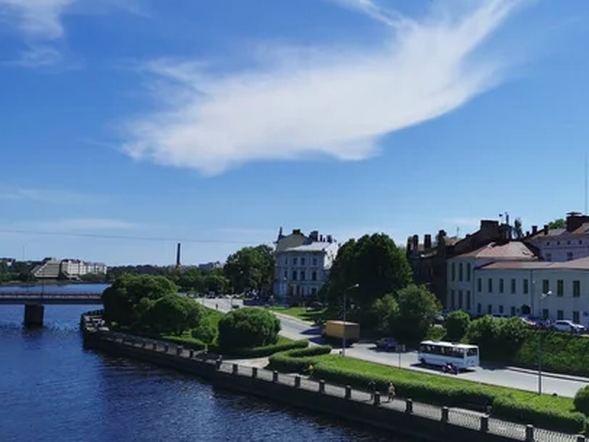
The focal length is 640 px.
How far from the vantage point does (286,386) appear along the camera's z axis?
52.2m

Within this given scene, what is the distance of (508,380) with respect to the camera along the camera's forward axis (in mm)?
50365

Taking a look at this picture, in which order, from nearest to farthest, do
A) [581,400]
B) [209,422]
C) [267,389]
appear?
[581,400] < [209,422] < [267,389]

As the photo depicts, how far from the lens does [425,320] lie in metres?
70.8

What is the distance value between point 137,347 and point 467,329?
133 feet

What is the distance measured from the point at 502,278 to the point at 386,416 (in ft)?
127

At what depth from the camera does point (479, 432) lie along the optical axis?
121 feet

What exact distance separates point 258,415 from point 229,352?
22.2m

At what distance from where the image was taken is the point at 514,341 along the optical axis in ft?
192

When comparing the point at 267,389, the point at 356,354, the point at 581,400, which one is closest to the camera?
the point at 581,400

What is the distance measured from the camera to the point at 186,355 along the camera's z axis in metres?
70.9

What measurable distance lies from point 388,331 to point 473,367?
1780 cm

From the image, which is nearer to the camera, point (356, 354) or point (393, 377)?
point (393, 377)

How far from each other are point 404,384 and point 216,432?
14.2 m

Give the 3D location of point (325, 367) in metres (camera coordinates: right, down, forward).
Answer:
(2.77, 12.83, 55.98)

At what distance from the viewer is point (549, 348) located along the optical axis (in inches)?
2218

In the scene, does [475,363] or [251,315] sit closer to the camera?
[475,363]

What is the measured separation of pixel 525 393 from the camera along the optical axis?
145 feet

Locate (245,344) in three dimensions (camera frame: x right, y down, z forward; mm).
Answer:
(-5159, 13335, 69819)

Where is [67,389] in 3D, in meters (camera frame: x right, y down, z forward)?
(-19.71, 14.74, 57.87)

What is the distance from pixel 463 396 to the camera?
43.5 m

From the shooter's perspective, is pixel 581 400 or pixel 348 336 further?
pixel 348 336

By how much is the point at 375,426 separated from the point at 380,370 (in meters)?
12.4
